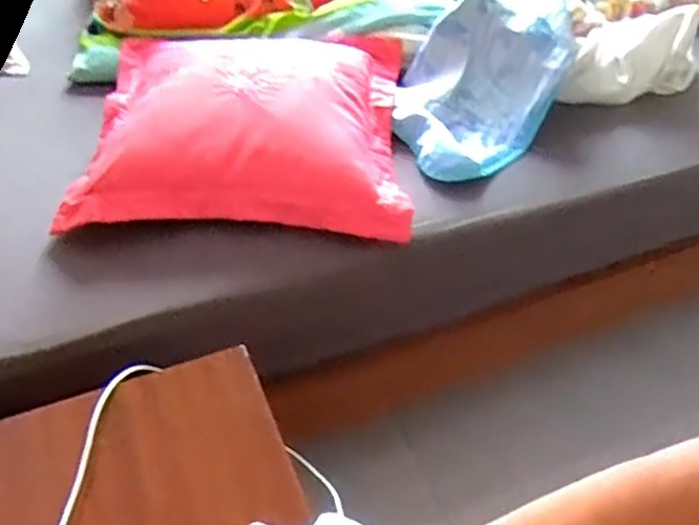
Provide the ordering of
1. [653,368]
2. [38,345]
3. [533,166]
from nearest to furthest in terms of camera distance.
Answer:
[38,345]
[533,166]
[653,368]

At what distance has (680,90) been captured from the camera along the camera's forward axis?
1.193m

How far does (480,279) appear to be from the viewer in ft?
3.809

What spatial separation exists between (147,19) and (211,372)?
77.0 centimetres

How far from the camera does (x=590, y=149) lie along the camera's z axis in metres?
1.199

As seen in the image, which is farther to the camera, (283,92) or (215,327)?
(283,92)

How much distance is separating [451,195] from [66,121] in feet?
2.076

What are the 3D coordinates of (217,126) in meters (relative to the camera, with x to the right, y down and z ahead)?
(-0.174, -0.179, 0.885)

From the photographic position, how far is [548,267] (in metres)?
1.180

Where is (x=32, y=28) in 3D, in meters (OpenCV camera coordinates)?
(-0.606, -0.446, 1.282)

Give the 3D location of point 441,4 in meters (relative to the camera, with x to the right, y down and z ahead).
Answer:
(0.175, -0.491, 1.278)

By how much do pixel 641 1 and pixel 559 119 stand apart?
390 millimetres

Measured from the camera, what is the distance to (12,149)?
1033mm

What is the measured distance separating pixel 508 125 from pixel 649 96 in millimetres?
320

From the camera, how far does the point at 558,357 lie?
1.391 m

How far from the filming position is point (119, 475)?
0.652m

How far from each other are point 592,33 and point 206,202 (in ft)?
2.435

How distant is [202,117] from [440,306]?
0.540 metres

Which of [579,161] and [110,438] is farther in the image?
[579,161]

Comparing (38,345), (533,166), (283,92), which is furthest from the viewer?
(533,166)

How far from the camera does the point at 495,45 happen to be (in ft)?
3.622

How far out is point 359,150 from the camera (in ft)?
3.151

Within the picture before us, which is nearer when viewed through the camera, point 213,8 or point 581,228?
point 581,228
